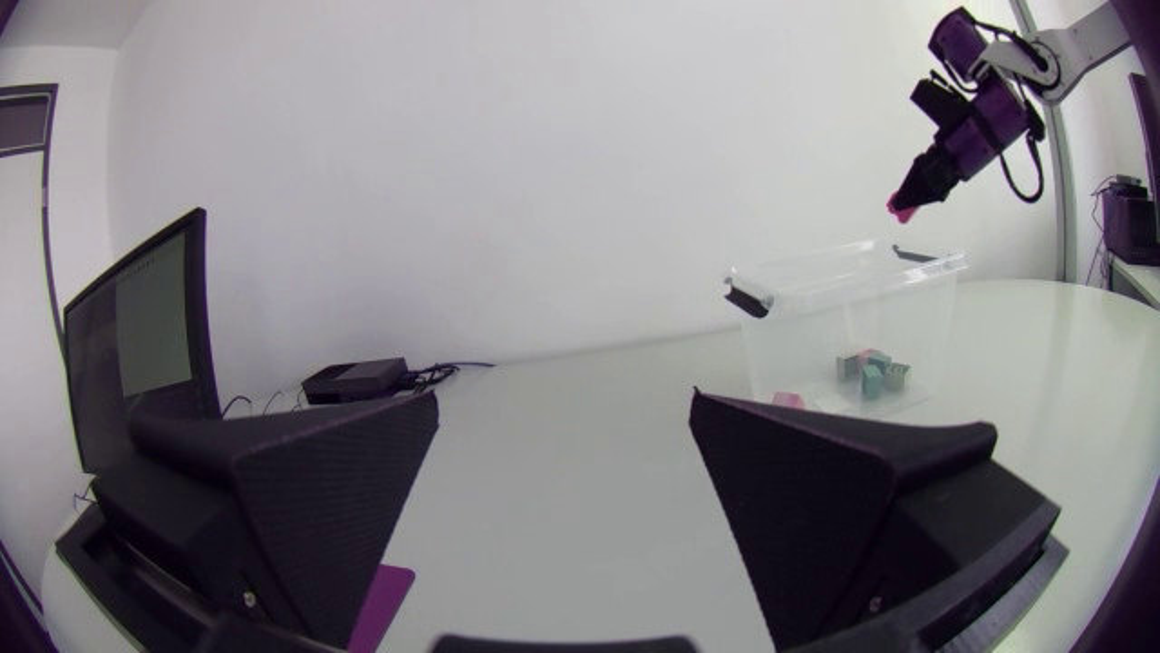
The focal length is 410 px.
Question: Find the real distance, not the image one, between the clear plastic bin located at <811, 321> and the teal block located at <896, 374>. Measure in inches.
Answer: 7

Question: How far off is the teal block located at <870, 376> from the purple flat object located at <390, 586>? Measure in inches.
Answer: 21

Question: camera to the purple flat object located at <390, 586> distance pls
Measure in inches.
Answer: 11

